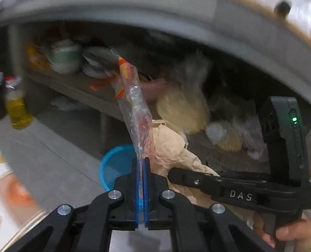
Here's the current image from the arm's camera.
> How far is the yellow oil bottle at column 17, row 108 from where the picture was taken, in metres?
Around 0.694 metres.
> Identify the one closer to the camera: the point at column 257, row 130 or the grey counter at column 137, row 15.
The grey counter at column 137, row 15.
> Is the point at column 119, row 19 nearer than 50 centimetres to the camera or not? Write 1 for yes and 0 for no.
1
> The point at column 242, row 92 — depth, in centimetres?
Around 65.3 centimetres.
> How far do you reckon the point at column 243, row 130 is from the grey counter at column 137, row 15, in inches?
Around 18.7 inches.
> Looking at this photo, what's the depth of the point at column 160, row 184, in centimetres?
Around 8.9 centimetres.
